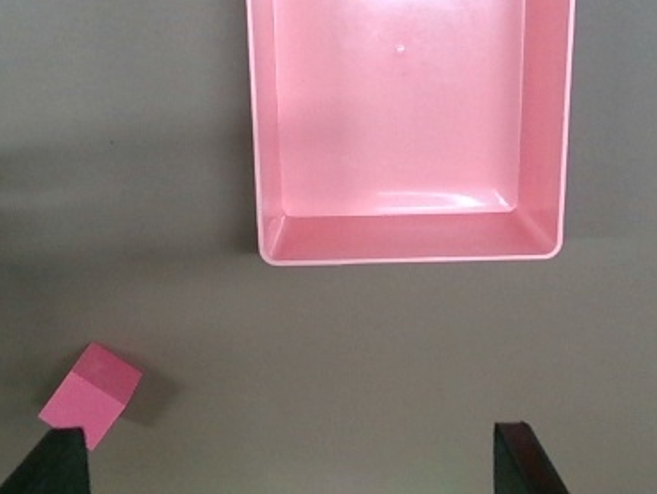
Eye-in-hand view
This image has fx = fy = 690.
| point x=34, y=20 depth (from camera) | 59.0 cm |
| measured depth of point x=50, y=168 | 63.5 cm |
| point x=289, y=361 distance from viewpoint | 69.8 cm |
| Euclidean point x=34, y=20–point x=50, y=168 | 13.3 cm |
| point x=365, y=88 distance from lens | 60.5 cm |
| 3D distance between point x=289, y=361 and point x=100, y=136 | 28.2 cm |
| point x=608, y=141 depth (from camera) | 61.8 cm |
